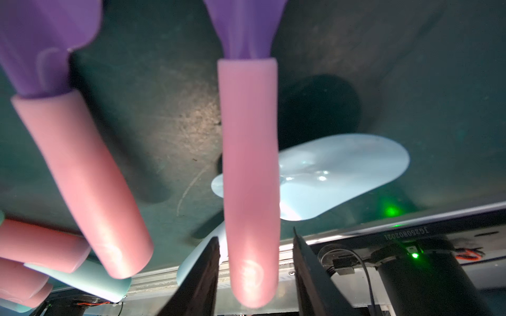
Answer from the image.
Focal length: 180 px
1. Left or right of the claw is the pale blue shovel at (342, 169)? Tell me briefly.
The pale blue shovel at (342, 169) lies to the gripper's right.
